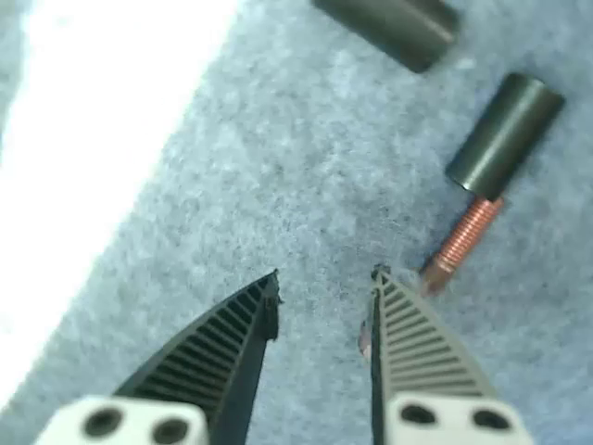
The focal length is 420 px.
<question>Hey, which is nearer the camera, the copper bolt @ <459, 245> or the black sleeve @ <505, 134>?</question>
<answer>black sleeve</answer>
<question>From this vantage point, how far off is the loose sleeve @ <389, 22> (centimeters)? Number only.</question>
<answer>10.1</answer>
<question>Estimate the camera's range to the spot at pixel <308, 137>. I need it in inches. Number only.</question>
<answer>5.0</answer>
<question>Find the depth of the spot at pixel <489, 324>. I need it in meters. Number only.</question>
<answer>0.169</answer>
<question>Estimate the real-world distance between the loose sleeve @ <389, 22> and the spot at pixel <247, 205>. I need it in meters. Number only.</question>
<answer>0.068</answer>
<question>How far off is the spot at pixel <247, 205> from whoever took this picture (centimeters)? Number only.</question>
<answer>13.8</answer>
